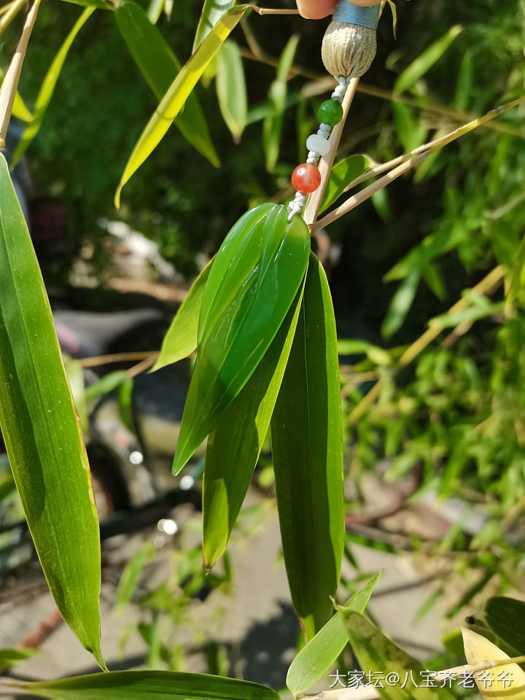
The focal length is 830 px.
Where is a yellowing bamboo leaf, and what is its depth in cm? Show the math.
Location: (179, 95)
Opposite edges: (114, 200), (244, 6)
Size in pixels = sqrt((244 - 114)**2 + (200 - 6)**2) = 234 px
Physical size ~ 5.4 cm
Depth = focal length * physical size / size in pixels = 830 * 5.4 / 234 = 19.2 cm
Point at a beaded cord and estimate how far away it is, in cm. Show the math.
Location: (316, 154)
Opposite edges: (289, 220), (343, 77)
Size in pixels = sqrt((343 - 289)**2 + (220 - 77)**2) = 153 px
Physical size ~ 3.5 cm
Depth = focal length * physical size / size in pixels = 830 * 3.5 / 153 = 19.0 cm
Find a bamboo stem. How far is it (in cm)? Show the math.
Location: (329, 158)
Opposite edges: (310, 228), (355, 78)
Size in pixels = sqrt((355 - 310)**2 + (228 - 78)**2) = 157 px
Physical size ~ 3.6 cm
Depth = focal length * physical size / size in pixels = 830 * 3.6 / 157 = 19.0 cm
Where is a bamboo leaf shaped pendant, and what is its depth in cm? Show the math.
Location: (241, 313)
Opposite edges: (176, 473), (283, 206)
Size in pixels = sqrt((283 - 176)**2 + (473 - 206)**2) = 288 px
Physical size ~ 6.3 cm
Depth = focal length * physical size / size in pixels = 830 * 6.3 / 288 = 18.2 cm
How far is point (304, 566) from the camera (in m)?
0.202
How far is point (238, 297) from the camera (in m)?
0.183
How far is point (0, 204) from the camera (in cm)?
19.1
